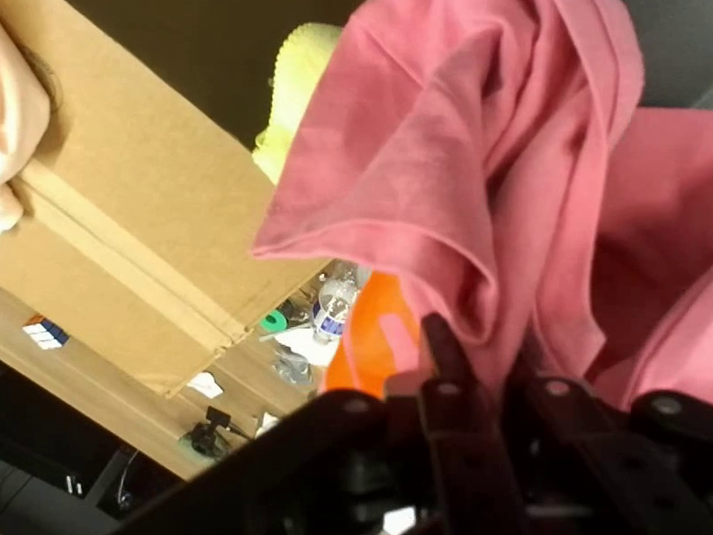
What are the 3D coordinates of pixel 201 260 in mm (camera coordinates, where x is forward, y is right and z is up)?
(502, -119, 5)

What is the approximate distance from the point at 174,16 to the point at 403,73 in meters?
0.282

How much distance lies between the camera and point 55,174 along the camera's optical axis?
49.2cm

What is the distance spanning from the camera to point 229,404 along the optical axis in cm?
120.5

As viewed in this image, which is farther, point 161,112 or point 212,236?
point 212,236

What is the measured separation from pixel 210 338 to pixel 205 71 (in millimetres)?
238

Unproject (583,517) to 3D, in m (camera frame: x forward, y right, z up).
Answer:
(0.096, 0.033, -0.036)

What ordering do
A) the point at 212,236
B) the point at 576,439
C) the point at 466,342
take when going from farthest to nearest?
the point at 212,236, the point at 466,342, the point at 576,439

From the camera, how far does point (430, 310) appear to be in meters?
0.154

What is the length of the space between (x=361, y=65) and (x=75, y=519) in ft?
11.040

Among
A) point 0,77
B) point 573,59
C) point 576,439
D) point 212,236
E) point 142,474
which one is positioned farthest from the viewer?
point 142,474

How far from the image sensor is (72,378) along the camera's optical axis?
1.376 m

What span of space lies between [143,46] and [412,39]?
25.9 cm

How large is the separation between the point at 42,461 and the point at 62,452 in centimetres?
8.5

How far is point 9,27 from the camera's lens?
41.0cm

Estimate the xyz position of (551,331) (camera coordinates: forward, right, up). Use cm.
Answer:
(14.7, 4.3, -1.4)

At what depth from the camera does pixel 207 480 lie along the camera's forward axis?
0.099m

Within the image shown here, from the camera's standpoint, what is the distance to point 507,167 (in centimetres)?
16.3

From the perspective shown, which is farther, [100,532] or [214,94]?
[100,532]

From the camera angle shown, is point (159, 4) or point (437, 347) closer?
point (437, 347)

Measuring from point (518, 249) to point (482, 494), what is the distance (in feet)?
0.226

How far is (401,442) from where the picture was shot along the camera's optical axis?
0.395 feet

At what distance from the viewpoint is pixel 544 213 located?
5.93 inches
